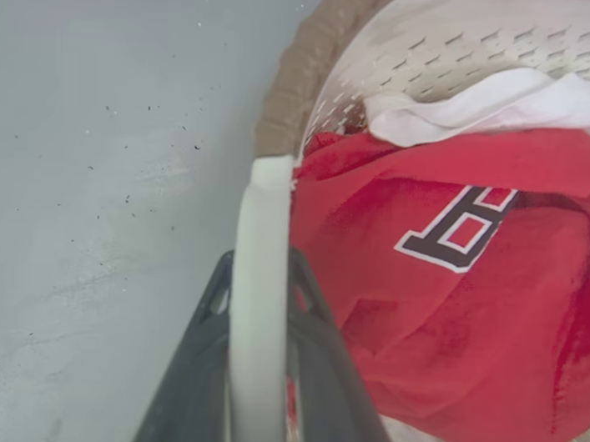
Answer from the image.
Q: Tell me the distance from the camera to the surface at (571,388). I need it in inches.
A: 7.9
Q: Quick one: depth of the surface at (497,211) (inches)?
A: 8.1
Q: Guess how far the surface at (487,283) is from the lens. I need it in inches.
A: 8.3
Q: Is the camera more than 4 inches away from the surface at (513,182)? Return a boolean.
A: true
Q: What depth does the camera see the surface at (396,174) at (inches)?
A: 7.8
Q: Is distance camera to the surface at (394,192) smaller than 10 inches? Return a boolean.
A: true
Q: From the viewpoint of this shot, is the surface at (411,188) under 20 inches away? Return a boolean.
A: true
